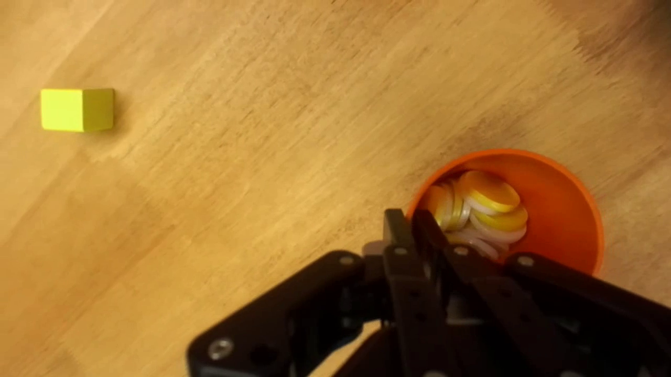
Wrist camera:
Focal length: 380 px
The width across the yellow cube works out to 28 mm.
The yellow cube has a depth from the camera of 261 mm.
